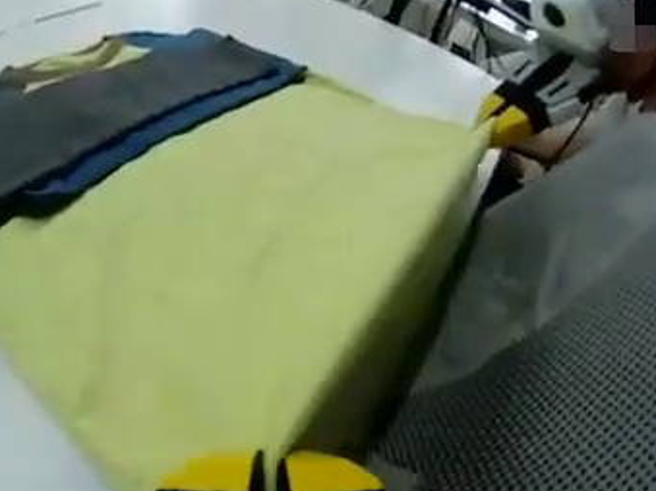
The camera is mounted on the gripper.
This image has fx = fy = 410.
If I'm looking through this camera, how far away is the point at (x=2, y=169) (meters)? 0.187 meters
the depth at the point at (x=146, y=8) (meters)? 0.469 meters
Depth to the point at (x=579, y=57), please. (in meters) 0.265 meters
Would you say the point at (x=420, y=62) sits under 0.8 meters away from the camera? yes
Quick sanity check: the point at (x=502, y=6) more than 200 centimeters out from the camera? no
